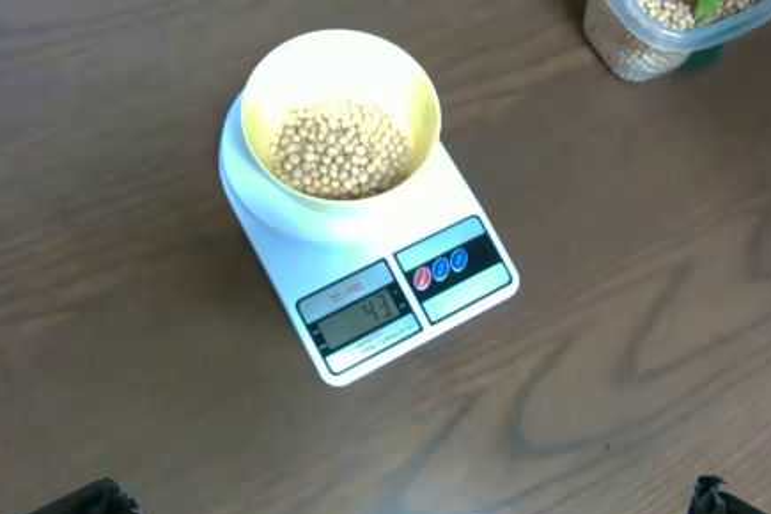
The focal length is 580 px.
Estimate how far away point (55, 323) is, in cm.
37.3
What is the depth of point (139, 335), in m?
0.38
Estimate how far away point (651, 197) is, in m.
0.45
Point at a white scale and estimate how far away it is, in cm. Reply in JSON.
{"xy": [378, 293], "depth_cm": 38.1}
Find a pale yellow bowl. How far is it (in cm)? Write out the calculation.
Pixel: (337, 62)
Opposite edges: (255, 68), (419, 167)
Span in the image = √((419 − 255)² + (167 − 68)²) = 192 px
True span ≈ 11.5 cm
Depth = focal length × true span ÷ span in the image = 580 × 11.5 ÷ 192 = 34.7 cm
